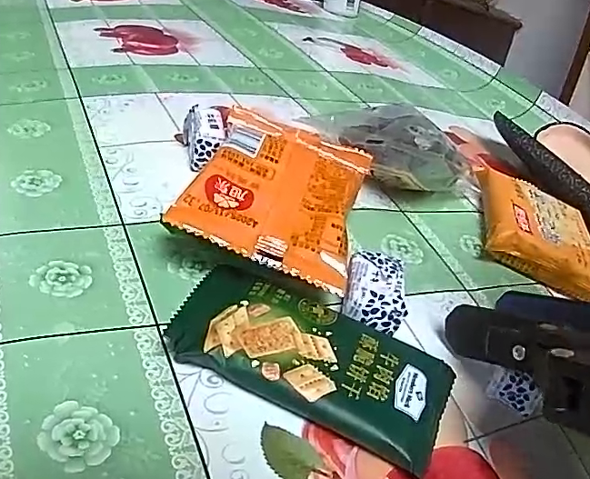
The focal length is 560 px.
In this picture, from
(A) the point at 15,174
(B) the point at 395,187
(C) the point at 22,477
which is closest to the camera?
(C) the point at 22,477

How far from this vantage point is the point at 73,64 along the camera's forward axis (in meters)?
0.366

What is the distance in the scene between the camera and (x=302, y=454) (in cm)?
15.5

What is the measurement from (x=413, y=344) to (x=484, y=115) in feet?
1.120

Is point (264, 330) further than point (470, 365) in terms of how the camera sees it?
No

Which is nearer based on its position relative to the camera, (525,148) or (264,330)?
(264,330)

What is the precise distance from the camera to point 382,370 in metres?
0.178

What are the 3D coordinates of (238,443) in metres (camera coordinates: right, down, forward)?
(-0.015, 0.058, 0.152)

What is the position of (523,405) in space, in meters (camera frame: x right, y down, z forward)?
(0.091, 0.057, 0.198)

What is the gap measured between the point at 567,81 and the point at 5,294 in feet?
4.718

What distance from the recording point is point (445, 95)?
1.620 feet

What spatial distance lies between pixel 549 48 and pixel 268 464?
1764 mm

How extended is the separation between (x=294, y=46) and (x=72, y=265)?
364 mm

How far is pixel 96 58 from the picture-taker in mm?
383

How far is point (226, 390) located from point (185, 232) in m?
0.056

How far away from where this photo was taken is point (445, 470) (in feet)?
0.540

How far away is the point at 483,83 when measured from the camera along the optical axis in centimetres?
53.7

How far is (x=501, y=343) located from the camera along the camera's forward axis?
185 mm

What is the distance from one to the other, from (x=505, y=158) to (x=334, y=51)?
0.629ft

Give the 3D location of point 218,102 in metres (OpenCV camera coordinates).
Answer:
(-0.044, -0.087, 0.345)

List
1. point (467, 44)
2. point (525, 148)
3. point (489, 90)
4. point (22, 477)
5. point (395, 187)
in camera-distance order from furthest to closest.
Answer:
point (467, 44) > point (489, 90) > point (525, 148) > point (395, 187) > point (22, 477)

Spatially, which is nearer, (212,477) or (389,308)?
(212,477)

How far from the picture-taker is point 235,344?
16.9 centimetres
